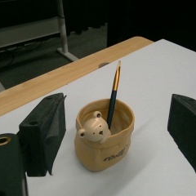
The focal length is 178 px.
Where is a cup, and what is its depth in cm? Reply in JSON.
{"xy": [104, 143], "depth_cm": 21.4}
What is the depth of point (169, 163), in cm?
27.1
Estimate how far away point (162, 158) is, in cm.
27.8
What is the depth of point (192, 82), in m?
0.423
